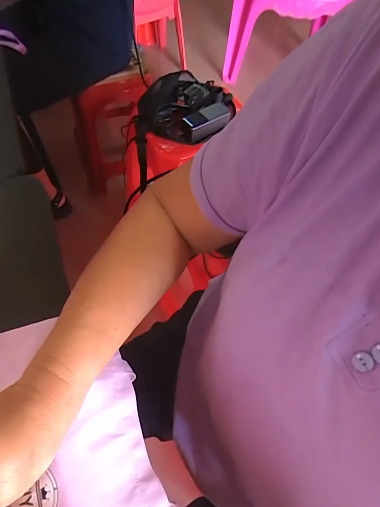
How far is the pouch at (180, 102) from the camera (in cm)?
83.9
